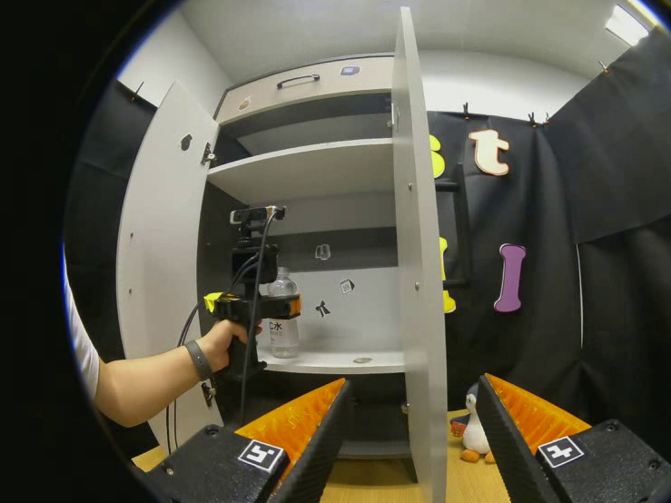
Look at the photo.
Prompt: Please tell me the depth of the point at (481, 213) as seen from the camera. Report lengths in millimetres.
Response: Along the camera's viewing axis, the point at (481, 213) is 948mm out.

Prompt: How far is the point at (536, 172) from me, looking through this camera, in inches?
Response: Seen from the camera, the point at (536, 172) lies at a depth of 36.2in.

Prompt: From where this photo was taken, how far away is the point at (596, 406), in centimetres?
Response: The range from the camera to the point at (596, 406) is 51.3cm.

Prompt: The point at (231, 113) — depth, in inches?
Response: The z-distance from the camera to the point at (231, 113) is 23.5in.

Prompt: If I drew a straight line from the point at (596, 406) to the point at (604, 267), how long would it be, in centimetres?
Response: The point at (596, 406) and the point at (604, 267) are 68.3cm apart.

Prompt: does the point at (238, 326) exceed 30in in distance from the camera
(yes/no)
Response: no

